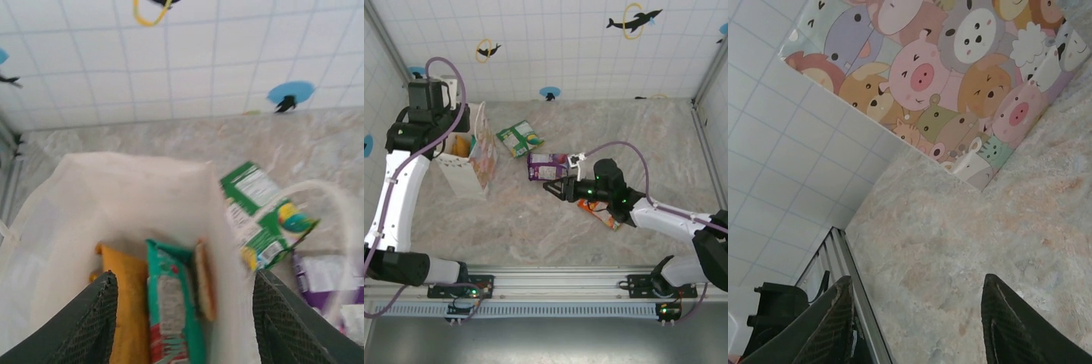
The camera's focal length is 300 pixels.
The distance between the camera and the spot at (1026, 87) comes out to 32.4 centimetres.
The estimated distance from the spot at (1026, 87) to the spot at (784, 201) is 53.9 centimetres.
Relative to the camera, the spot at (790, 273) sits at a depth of 70.8 centimetres.
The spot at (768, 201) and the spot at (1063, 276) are 58.3 centimetres apart.
